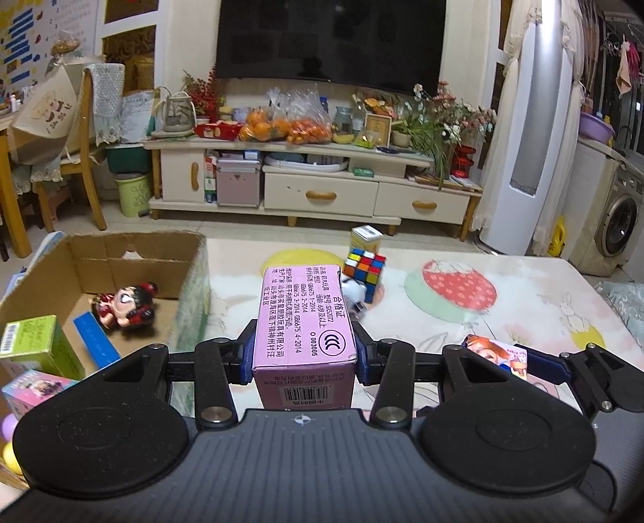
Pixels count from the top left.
* **pixel <248, 209> distance to camera:** 1.33 meters
* **line length pixel <193, 149> to pixel <75, 151>:** 0.73 meters
* **further back: pixel <193, 149> or pixel <107, 242>:** pixel <193, 149>
* **measured depth of pixel <268, 191>:** 1.27 meters
* **lens-to-pixel <75, 151> distance:** 1.20 meters
* **front-most of pixel <440, 124>, pixel <124, 291>:** pixel <124, 291>
